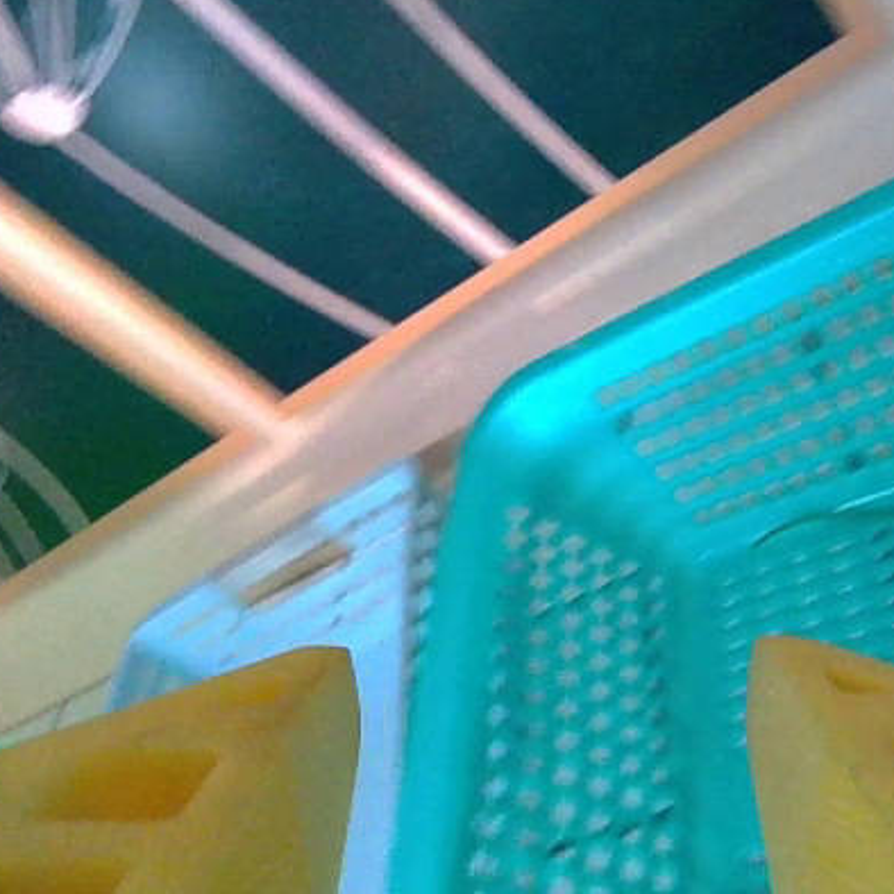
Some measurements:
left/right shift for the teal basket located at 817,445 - 10.3 cm to the right
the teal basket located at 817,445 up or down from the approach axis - down
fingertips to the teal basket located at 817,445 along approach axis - 21.2 cm
